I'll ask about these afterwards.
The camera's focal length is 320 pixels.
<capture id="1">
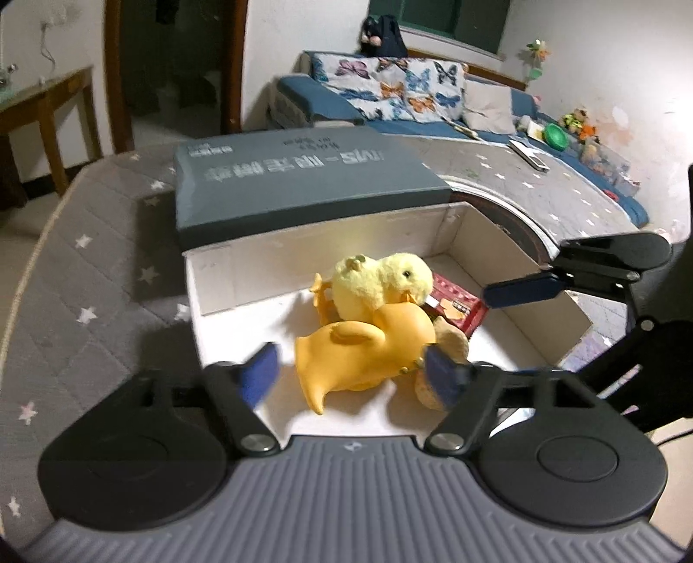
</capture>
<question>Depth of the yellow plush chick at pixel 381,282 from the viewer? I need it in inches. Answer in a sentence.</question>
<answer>In camera coordinates, the yellow plush chick at pixel 381,282 has a depth of 8.8 in.</answer>
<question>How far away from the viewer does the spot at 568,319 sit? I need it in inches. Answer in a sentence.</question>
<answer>The spot at 568,319 is at a depth of 9.1 in.</answer>
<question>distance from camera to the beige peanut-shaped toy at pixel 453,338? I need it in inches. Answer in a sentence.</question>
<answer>Measured from the camera, the beige peanut-shaped toy at pixel 453,338 is 8.7 in away.</answer>
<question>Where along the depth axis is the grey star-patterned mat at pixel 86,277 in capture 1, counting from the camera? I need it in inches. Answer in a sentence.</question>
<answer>The grey star-patterned mat at pixel 86,277 in capture 1 appears at a camera distance of 9.7 in.</answer>
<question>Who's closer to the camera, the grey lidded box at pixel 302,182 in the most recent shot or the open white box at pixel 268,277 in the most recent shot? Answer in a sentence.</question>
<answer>Between the grey lidded box at pixel 302,182 in the most recent shot and the open white box at pixel 268,277 in the most recent shot, the one that comes first in depth is the open white box.</answer>
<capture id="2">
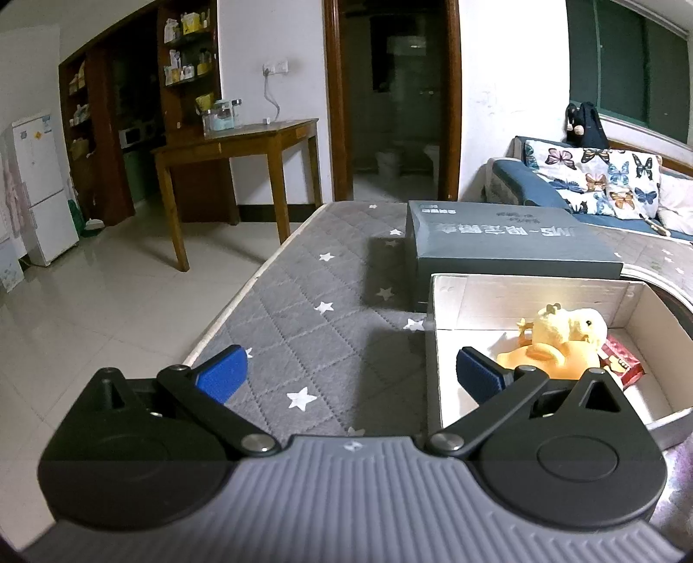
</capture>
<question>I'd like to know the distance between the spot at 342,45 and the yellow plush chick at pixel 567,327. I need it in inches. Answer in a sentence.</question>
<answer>Between the spot at 342,45 and the yellow plush chick at pixel 567,327, the distance is 85.8 in.</answer>
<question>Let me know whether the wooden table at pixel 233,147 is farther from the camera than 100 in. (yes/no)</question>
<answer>no</answer>
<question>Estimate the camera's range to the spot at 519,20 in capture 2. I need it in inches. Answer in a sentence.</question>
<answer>As far as I can tell, the spot at 519,20 in capture 2 is 54.2 in from the camera.</answer>
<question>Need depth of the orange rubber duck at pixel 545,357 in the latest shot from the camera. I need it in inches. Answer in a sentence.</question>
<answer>Seen from the camera, the orange rubber duck at pixel 545,357 in the latest shot lies at a depth of 8.2 in.</answer>
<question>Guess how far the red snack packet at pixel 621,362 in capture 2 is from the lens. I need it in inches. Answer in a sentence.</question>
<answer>The red snack packet at pixel 621,362 in capture 2 has a depth from the camera of 8.6 in.</answer>
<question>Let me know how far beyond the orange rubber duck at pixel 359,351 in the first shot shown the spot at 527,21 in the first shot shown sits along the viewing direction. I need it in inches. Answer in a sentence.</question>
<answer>The difference in camera distance, the spot at 527,21 in the first shot shown minus the orange rubber duck at pixel 359,351 in the first shot shown, is 82.1 in.</answer>
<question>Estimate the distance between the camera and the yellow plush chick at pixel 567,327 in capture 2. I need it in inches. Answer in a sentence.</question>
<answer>The camera is separated from the yellow plush chick at pixel 567,327 in capture 2 by 9.1 in.</answer>
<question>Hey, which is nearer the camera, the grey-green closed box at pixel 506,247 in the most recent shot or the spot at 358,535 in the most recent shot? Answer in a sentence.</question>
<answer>Weighing the grey-green closed box at pixel 506,247 in the most recent shot against the spot at 358,535 in the most recent shot for camera distance, the nearer is the spot at 358,535 in the most recent shot.</answer>
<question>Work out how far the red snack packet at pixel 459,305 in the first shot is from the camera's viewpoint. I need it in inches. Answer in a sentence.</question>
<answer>The red snack packet at pixel 459,305 in the first shot is at a depth of 10.3 in.</answer>
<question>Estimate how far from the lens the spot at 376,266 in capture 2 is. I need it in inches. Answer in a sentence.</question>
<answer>The estimated depth of the spot at 376,266 in capture 2 from the camera is 17.6 in.</answer>
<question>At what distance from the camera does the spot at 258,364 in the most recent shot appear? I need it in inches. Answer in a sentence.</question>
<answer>In camera coordinates, the spot at 258,364 in the most recent shot has a depth of 11.7 in.</answer>
